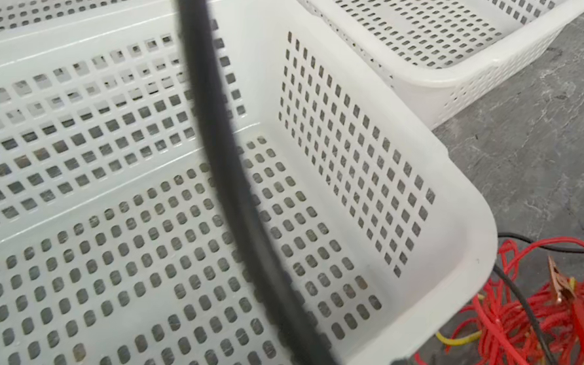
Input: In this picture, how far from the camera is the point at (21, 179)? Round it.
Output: About 34 centimetres
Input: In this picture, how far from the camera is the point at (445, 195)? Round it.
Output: About 22 centimetres
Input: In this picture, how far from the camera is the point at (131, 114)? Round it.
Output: About 35 centimetres
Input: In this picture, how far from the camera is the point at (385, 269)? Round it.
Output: About 29 centimetres
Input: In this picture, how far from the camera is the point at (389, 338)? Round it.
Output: About 18 centimetres
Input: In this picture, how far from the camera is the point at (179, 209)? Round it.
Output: About 35 centimetres
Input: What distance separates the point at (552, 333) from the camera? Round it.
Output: About 24 centimetres
